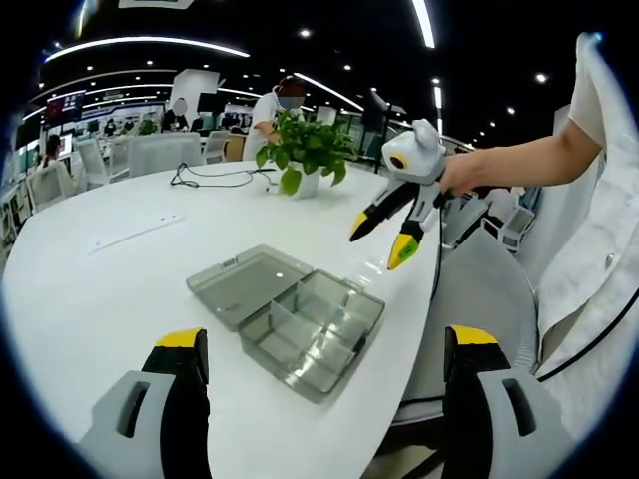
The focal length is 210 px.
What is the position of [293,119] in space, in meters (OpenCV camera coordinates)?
(-0.108, -0.420, 0.652)

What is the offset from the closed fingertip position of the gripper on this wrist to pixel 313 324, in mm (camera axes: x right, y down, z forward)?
(-18, 61, 157)

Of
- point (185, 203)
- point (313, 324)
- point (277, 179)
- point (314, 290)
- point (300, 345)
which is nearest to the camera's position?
point (300, 345)

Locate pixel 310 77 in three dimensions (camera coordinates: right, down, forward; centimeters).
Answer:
(-33.6, -400.9, 410.7)

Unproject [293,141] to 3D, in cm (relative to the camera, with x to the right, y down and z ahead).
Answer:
(-10.1, -32.1, 63.9)

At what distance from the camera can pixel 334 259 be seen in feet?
1.417

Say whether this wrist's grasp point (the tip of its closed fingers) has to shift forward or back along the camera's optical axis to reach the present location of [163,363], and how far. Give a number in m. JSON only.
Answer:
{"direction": "back", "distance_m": 0.062}

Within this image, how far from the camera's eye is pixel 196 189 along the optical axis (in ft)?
2.108

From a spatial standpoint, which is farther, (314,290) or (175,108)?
(175,108)

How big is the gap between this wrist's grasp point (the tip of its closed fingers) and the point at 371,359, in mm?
167

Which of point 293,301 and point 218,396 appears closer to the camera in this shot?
point 218,396

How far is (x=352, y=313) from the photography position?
300 millimetres

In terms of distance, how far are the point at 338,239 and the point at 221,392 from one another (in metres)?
0.425

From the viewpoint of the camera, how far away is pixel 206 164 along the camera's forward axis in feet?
7.664

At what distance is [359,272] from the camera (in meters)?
0.408

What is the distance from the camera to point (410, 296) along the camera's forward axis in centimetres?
36.8

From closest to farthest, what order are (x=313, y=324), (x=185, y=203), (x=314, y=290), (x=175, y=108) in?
(x=313, y=324) < (x=314, y=290) < (x=185, y=203) < (x=175, y=108)

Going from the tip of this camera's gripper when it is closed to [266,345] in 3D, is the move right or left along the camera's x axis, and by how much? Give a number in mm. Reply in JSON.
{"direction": "left", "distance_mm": 74}

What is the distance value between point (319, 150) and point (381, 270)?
43.7cm

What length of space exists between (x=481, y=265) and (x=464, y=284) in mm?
53

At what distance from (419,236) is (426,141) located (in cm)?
12.2

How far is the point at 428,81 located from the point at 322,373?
4913 mm

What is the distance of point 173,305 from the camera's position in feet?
0.759

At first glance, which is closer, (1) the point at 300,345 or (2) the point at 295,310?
(1) the point at 300,345

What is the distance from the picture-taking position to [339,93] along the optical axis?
4.595m

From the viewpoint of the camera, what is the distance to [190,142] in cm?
91.7

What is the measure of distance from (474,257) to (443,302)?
12.5cm
